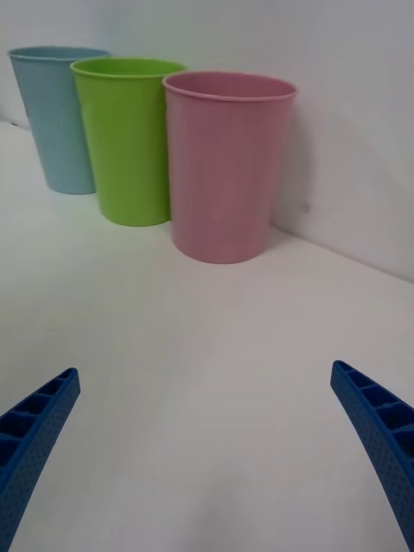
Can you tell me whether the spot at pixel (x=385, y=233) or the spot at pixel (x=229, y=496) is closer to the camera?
spot at pixel (x=229, y=496)
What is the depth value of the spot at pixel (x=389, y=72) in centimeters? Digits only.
39.0
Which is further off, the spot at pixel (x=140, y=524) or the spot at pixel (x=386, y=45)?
spot at pixel (x=386, y=45)
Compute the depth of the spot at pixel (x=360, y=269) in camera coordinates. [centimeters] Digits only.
50.1
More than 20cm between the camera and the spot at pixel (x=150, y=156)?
yes
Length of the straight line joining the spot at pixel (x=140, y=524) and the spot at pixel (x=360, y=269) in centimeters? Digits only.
42.7
